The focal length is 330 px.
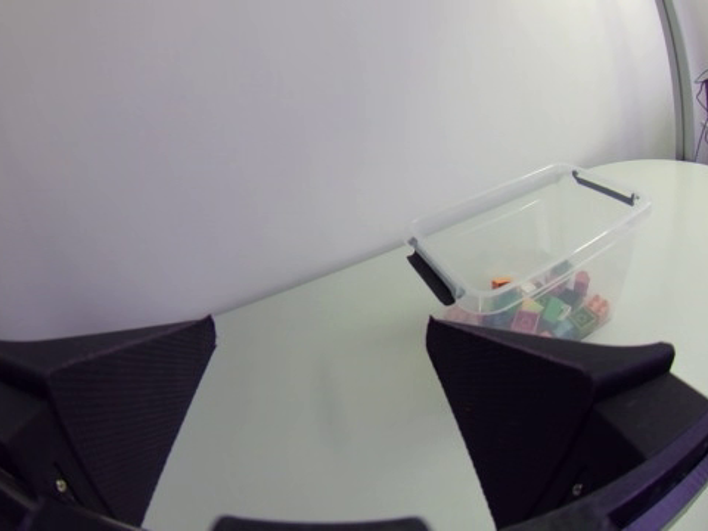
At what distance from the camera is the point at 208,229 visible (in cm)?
62.6

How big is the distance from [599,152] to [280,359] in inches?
40.47

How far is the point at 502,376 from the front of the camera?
0.07m

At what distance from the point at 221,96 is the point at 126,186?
26.7 cm

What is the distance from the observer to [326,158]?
62.1 cm

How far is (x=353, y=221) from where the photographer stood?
27.22 inches

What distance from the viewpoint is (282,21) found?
1.573ft

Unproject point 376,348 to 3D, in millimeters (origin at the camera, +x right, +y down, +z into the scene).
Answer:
(36, 126, 493)

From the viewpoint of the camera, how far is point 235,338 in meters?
0.62

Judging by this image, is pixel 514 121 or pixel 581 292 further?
pixel 514 121

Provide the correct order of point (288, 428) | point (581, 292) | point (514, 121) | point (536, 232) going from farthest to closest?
point (514, 121) > point (536, 232) > point (288, 428) > point (581, 292)

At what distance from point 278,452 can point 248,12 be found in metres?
0.71

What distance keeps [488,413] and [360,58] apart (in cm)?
63.7

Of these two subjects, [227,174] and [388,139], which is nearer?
[227,174]

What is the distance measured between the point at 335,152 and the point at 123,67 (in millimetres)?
462

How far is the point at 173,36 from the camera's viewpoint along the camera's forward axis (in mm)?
438

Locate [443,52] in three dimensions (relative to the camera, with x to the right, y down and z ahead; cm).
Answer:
(19.6, -43.1, 57.0)

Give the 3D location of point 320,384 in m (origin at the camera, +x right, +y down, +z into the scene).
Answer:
(-0.045, 0.173, 0.463)

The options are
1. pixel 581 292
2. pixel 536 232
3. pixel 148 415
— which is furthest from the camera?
pixel 536 232

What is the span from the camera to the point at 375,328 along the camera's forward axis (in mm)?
534

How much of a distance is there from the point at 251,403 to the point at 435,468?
287 millimetres

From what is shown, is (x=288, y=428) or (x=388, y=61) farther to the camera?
(x=388, y=61)

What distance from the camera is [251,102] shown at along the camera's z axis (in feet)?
1.77
